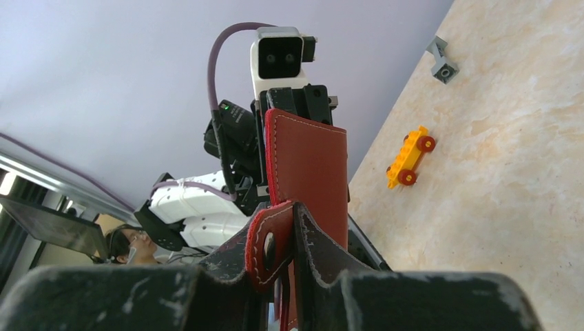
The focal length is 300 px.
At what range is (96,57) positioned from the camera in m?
0.699

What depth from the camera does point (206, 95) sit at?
74.1 cm

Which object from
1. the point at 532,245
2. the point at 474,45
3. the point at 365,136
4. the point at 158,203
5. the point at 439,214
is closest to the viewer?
the point at 532,245

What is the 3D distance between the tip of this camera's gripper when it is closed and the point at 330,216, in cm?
3.0

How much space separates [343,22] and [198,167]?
0.522m

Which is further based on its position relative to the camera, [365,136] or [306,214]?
[365,136]

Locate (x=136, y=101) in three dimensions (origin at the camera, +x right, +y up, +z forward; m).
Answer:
(-0.385, 0.162, 0.729)

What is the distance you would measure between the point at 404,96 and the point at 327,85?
192 mm

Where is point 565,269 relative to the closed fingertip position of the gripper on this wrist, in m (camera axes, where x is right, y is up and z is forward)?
(0.230, -0.064, 0.095)

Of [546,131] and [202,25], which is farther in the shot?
[202,25]

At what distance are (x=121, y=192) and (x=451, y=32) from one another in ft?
2.883

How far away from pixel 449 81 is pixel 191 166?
621 mm

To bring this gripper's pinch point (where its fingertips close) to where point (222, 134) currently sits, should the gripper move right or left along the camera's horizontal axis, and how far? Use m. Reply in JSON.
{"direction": "left", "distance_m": 0.076}

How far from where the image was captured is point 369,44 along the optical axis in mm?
753

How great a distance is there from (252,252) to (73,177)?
873 millimetres

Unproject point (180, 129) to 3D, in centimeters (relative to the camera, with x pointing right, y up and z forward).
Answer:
(-28.3, 9.7, 75.4)

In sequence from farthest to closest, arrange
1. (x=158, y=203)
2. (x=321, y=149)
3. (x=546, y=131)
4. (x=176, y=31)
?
(x=176, y=31)
(x=158, y=203)
(x=546, y=131)
(x=321, y=149)

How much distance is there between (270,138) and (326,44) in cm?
68.6

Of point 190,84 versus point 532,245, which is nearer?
point 532,245

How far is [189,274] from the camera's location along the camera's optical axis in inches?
1.28

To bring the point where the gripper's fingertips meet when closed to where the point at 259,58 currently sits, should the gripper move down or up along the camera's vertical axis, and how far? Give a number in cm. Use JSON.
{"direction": "up", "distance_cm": 12.1}

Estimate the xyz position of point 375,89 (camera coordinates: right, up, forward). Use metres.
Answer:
(0.218, 0.204, 0.777)

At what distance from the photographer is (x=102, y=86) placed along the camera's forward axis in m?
0.714

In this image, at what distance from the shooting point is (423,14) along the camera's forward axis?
2.450 ft

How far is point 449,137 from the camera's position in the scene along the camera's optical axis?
1.542 feet

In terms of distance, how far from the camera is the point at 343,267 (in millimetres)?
74

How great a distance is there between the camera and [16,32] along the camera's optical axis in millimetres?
674
